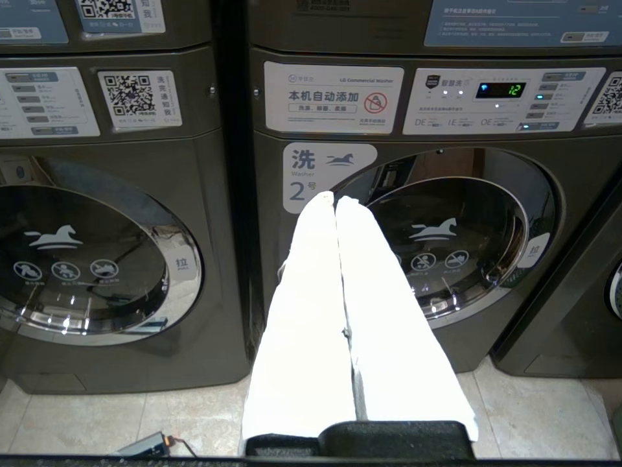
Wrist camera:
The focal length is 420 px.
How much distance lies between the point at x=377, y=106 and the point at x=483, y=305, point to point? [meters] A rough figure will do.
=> 0.62m.
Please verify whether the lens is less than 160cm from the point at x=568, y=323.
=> Yes.
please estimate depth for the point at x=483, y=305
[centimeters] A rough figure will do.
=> 103cm.
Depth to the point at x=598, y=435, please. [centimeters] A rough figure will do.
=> 121cm.
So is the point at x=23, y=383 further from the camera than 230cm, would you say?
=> No.
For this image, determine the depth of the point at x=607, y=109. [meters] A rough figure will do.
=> 0.67m.
